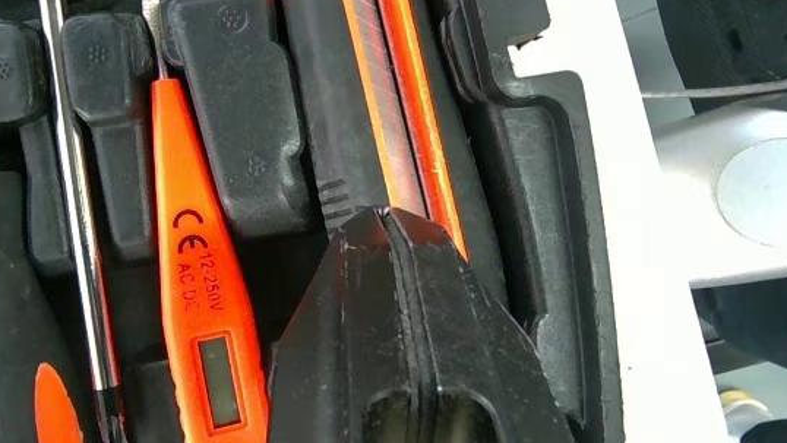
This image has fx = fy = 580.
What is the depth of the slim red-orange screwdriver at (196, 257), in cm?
10.7
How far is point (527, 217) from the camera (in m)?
0.110
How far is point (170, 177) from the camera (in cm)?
11.1
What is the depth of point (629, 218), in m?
0.124
